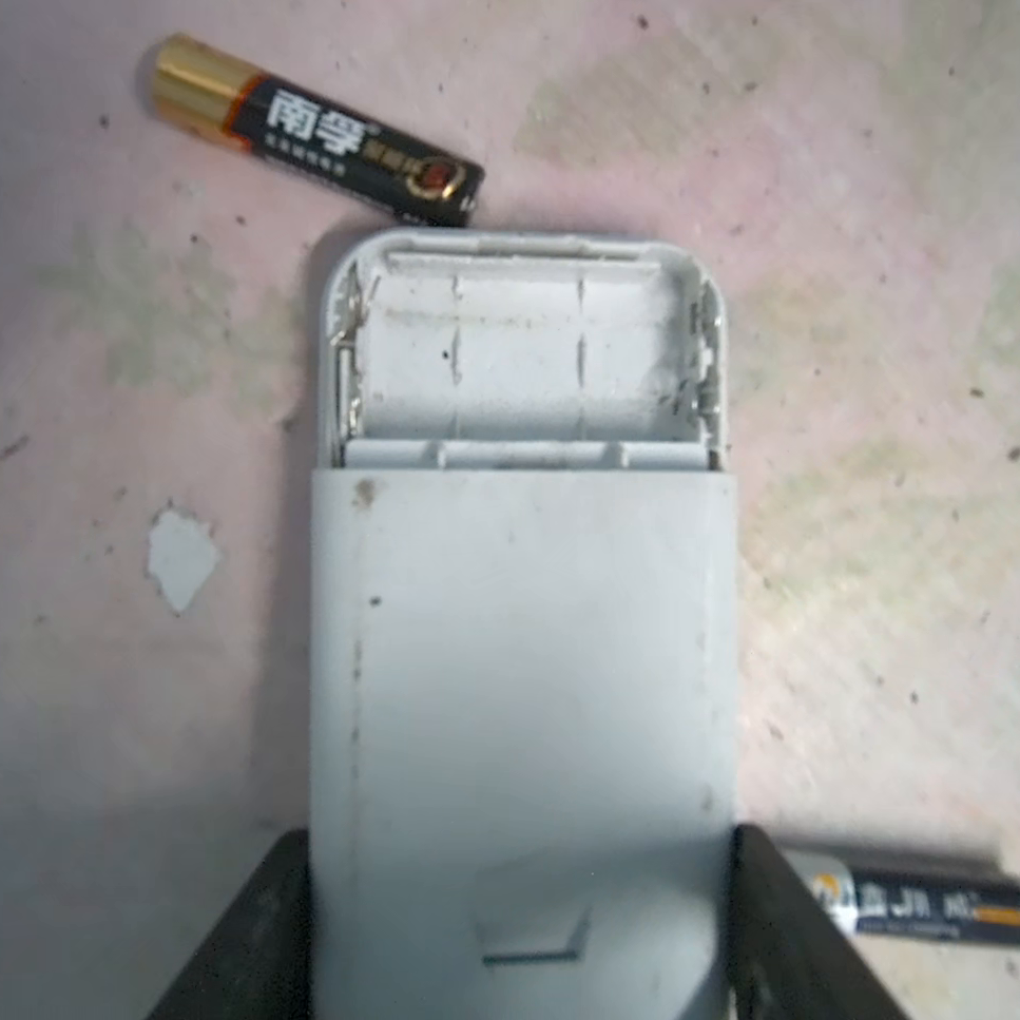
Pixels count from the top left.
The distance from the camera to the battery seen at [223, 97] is 96 mm.
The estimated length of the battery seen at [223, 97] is 46 mm.
